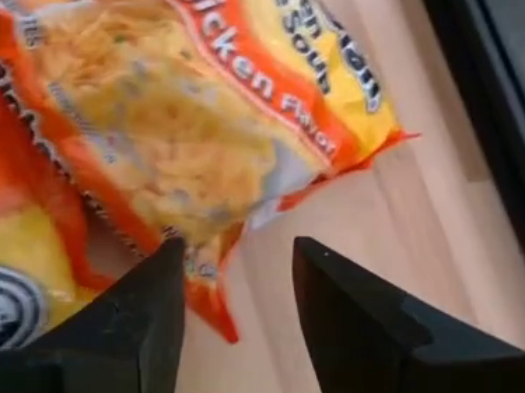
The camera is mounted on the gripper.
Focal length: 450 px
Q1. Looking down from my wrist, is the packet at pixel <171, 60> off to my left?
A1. yes

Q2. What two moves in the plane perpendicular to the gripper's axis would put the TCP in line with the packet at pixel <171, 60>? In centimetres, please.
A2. Move 1.8 centimetres to the left and 4.4 centimetres up.

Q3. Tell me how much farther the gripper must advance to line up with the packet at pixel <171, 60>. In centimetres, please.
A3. About 1.3 centimetres, forward only.

